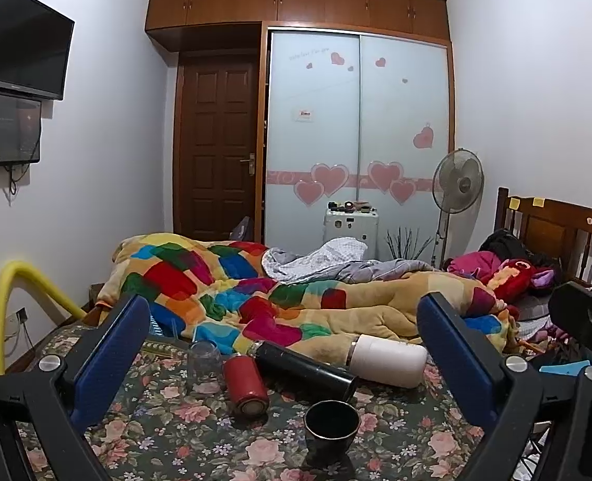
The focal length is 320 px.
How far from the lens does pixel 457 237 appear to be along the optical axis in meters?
2.33

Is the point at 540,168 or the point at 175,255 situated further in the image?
the point at 540,168

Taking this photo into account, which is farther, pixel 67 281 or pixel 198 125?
pixel 198 125

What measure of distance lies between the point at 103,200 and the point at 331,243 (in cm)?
153.0

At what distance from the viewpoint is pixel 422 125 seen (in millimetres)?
2287

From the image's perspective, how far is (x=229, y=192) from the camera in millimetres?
2979

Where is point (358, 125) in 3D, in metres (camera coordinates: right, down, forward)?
(0.483, -0.859, 2.293)

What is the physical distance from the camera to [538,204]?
1280mm

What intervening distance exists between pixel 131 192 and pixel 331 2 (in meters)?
2.20

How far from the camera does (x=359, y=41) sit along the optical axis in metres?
2.12

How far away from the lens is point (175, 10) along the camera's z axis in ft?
6.53

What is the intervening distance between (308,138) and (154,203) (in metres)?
1.53

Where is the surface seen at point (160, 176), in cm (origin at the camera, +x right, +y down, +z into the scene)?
(-130.4, -59.3, 285.9)

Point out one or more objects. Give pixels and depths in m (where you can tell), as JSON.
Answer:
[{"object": "long black flask", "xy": [307, 370], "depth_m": 0.520}, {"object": "small clear glass", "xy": [203, 363]}, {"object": "red can", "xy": [244, 384], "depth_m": 0.478}, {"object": "dark cup", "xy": [331, 431], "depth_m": 0.403}, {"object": "worktop", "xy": [178, 457], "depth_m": 0.371}, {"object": "patchwork quilt", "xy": [230, 291], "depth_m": 1.129}]

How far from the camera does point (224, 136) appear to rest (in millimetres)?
2851

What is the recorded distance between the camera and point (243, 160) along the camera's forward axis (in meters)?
2.90

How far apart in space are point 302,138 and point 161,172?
1470 mm

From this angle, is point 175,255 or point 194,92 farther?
point 194,92
